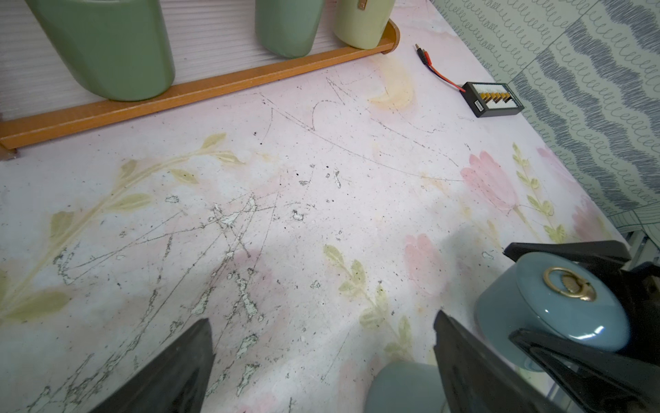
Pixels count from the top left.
**Compute the x-y correction (tool frame, no approach) needed to point the gripper at the green canister at 363,16. A rough figure will do. Reply in plain English.**
I'd say 52 millimetres right and 155 millimetres up.

**what's the forward distance to the light blue tea canister at 546,296 from the fingertips along the gripper's axis
A rough figure will do. Reply in plain English.**
Estimated 67 millimetres.

**How far should the end effector advance along its axis to be level with the green canister at 363,16? A rough figure will do. Reply in plain English.**
Around 325 millimetres to go.

**How far to the left or right of where the gripper is pointing is the light blue tea canister at 546,296? A rough figure will do. Reply in plain English.**
172 millimetres right.

